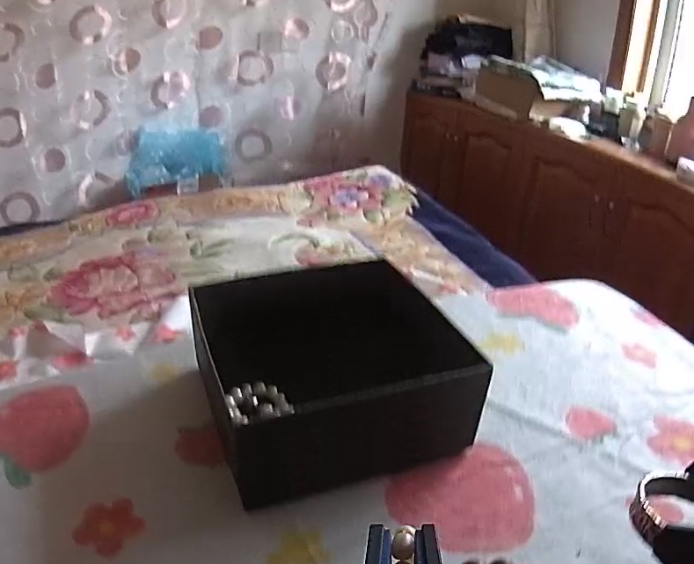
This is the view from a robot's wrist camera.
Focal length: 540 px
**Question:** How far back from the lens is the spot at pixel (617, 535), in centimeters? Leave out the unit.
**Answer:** 22.3

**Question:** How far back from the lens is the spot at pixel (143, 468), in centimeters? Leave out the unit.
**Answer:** 25.4

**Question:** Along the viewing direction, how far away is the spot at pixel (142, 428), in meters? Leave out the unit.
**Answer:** 0.282

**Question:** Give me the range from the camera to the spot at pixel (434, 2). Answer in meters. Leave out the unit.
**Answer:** 2.131

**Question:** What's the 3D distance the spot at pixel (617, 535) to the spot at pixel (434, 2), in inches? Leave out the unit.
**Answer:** 92.8

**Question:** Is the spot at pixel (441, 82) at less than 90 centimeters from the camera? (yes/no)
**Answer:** No

